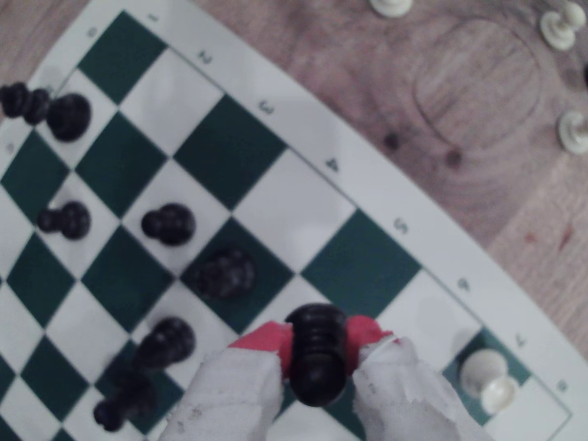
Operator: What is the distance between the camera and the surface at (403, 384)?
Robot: roughly 83 millimeters
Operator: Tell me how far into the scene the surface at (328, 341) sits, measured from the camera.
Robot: roughly 108 millimeters
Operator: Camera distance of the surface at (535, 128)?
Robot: roughly 194 millimeters
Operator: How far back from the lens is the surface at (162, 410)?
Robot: roughly 211 millimeters
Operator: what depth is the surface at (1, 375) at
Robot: roughly 223 millimeters
